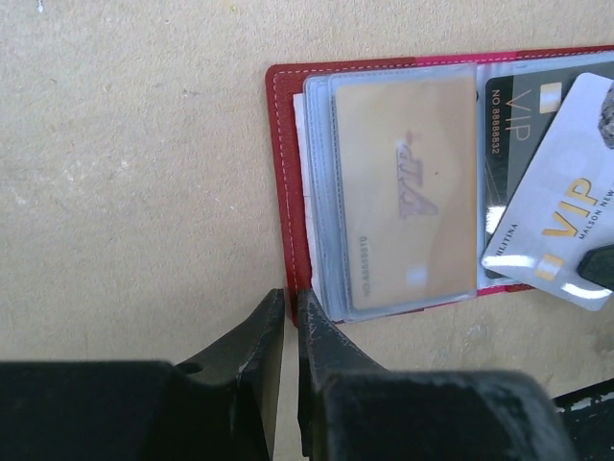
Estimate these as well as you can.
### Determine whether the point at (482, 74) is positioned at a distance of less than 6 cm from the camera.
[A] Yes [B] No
[B]

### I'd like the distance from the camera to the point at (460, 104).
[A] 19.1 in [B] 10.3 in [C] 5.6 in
[C]

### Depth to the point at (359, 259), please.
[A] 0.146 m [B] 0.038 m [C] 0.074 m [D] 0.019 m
[A]

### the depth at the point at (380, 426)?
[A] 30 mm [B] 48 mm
[A]

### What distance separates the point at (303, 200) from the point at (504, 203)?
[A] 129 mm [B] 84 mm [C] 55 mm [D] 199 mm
[B]

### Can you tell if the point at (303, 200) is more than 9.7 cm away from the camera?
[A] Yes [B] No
[A]

